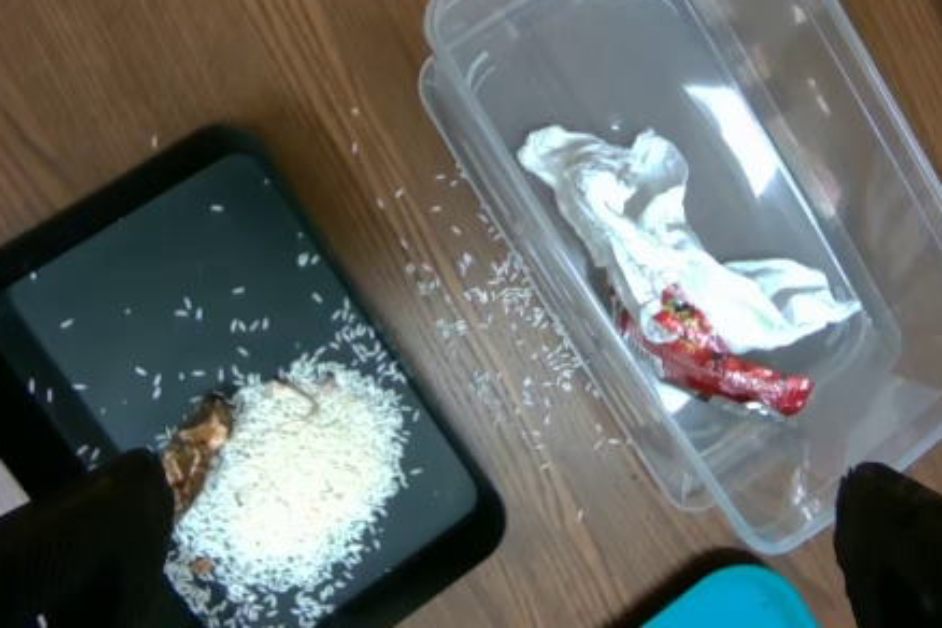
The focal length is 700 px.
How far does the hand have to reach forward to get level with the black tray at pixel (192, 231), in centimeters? 27.4 cm
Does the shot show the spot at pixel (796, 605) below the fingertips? yes
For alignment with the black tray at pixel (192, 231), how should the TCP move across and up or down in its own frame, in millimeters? left by 174 mm, down by 89 mm
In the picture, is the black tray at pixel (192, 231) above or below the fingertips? above
